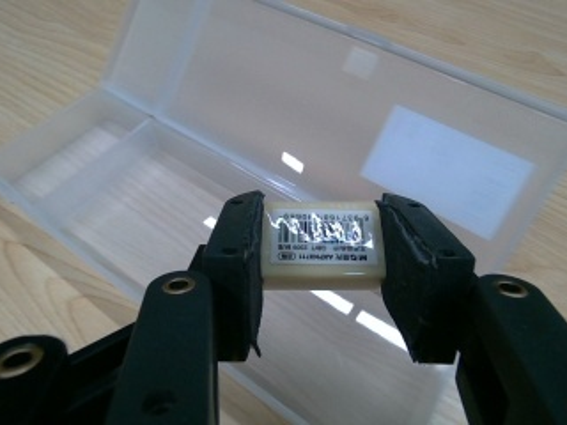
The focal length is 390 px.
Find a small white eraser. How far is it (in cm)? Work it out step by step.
Position in the image: (323, 247)
Edge pixels: (323, 202), (323, 289)
Size in pixels = 289 - 202 = 87 px
Real size ≈ 2.3 cm
Depth = focal length × real size / size in pixels = 390 × 2.3 / 87 = 10.3 cm
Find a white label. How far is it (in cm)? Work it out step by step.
Position in the image: (445, 169)
Edge pixels: (380, 136), (513, 203)
Size in pixels = √((513 - 380)² + (203 - 136)²) = 149 px
Real size ≈ 5.4 cm
Depth = focal length × real size / size in pixels = 390 × 5.4 / 149 = 14.1 cm
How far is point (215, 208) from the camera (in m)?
0.186
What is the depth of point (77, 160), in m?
0.203
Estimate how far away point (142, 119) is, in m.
0.204
